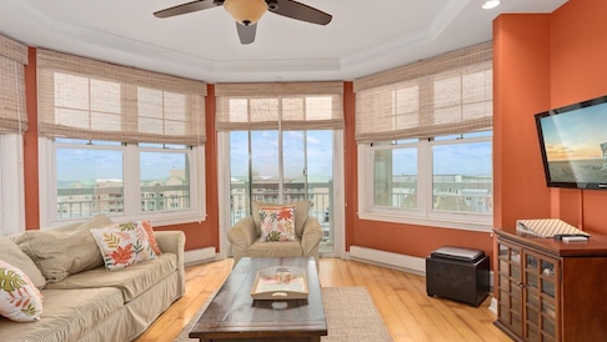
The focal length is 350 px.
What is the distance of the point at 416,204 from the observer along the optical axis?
14.1ft

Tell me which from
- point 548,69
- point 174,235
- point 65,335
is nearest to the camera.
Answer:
point 65,335

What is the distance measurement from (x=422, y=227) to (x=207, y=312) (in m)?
2.99

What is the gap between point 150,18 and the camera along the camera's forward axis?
3.30 metres

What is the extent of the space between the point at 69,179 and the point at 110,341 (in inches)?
93.3

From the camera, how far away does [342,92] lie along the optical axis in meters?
4.83

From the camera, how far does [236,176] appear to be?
5069 millimetres

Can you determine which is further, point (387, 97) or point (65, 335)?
point (387, 97)

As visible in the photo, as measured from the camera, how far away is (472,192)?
3795 millimetres

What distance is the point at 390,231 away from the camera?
4.48m

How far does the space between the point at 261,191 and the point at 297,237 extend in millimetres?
1194

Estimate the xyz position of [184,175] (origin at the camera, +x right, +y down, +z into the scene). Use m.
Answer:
(-1.66, 0.07, 4.85)

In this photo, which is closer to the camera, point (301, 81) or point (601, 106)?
point (601, 106)

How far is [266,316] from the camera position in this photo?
5.90 feet

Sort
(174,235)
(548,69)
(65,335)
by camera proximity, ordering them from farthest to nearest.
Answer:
(174,235)
(548,69)
(65,335)

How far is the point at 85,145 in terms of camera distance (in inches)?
160

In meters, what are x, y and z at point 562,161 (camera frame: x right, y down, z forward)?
(1.91, -0.07, 2.54)

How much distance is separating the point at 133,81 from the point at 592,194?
470 centimetres

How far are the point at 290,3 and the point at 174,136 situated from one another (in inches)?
115

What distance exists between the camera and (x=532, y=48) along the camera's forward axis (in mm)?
2925

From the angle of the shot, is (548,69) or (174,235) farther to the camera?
(174,235)

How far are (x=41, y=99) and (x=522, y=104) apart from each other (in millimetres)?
4630

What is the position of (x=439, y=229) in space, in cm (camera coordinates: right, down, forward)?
(157, 67, 397)
